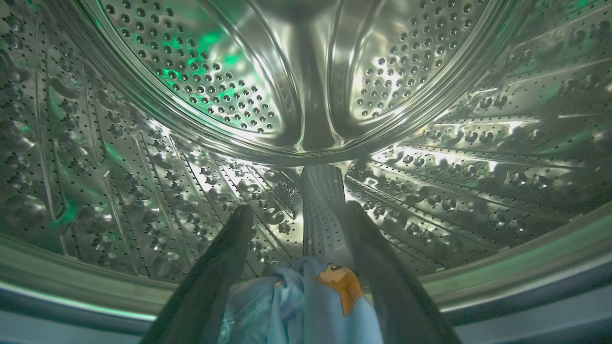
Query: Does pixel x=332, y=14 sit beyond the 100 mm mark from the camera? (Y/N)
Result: Y.
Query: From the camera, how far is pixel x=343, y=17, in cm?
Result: 23.5 cm.
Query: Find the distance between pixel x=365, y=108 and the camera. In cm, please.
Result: 30.0 cm.
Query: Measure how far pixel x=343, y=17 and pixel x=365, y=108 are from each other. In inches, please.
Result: 4.2 in.
